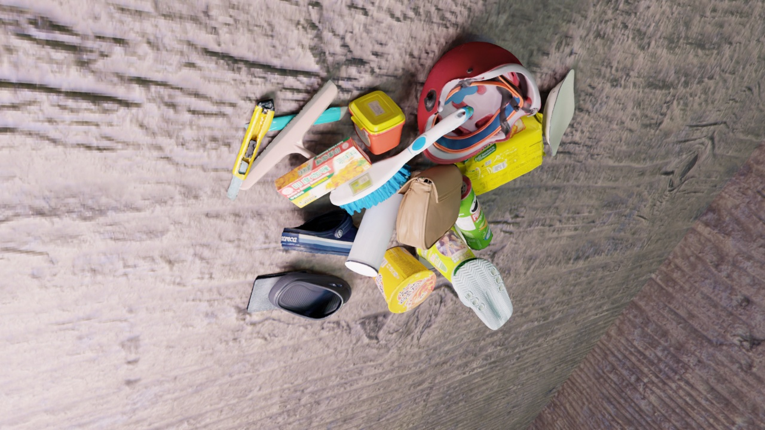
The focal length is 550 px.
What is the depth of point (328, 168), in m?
0.943
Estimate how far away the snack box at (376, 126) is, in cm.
97.2
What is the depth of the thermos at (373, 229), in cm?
108.4
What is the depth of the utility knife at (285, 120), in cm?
91.8
